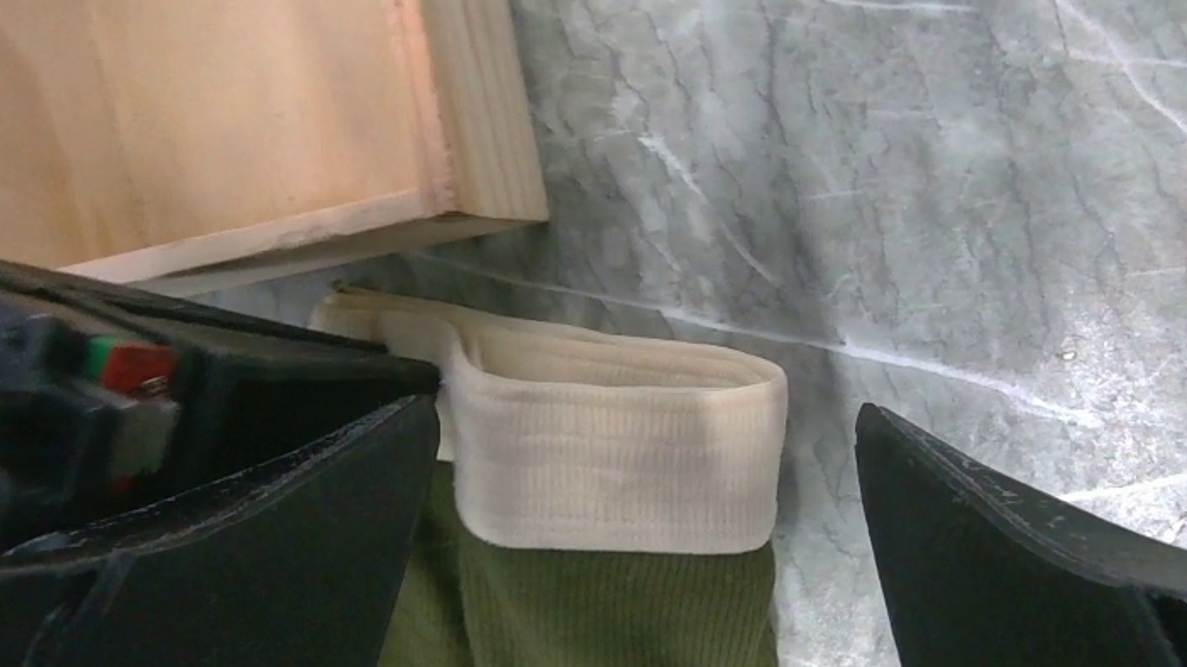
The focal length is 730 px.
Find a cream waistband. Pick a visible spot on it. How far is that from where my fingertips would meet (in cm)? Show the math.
Where the fingertips would meet: at (643, 419), depth ≈ 14.9 cm
Cream waistband: at (613, 434), depth ≈ 15.3 cm
Ahead = object depth − fingertip depth = 15.3 − 14.9 = 0.4 cm
Right of the fingertips ≈ -0.6 cm
Down from the fingertips ≈ 0.4 cm
Distance = √(ahead² + right² + down²) = √(0.4² + (-0.6)² + 0.4²) = 0.8 cm
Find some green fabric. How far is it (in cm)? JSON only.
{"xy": [547, 642], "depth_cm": 16.3}
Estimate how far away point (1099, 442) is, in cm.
16.2
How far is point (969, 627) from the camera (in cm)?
9.3
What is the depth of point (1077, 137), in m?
0.155
